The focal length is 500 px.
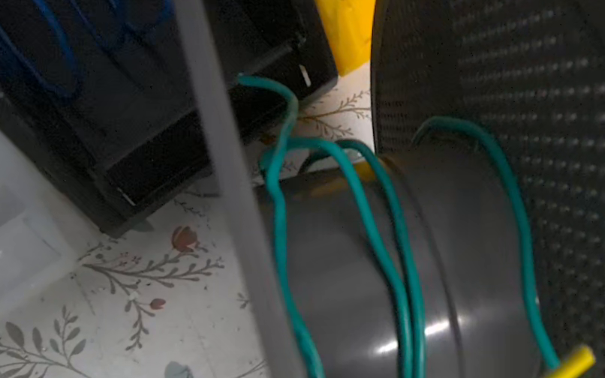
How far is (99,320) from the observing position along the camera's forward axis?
24.9cm

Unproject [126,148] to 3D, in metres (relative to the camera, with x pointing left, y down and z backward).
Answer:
(0.065, -0.013, -0.220)

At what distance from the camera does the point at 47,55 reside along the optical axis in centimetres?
27.4

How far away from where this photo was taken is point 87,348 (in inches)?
9.68

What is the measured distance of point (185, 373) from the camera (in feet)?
0.799

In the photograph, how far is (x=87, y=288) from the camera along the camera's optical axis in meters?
0.252

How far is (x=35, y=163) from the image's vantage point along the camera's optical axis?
20.2cm

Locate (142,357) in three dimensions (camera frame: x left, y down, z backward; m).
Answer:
(0.071, 0.074, -0.245)

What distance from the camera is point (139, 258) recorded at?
0.256 m

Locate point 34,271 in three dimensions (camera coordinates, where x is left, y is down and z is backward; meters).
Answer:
(0.100, 0.032, -0.219)

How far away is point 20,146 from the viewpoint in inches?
7.77

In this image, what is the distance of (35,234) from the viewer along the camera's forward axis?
21.5 cm
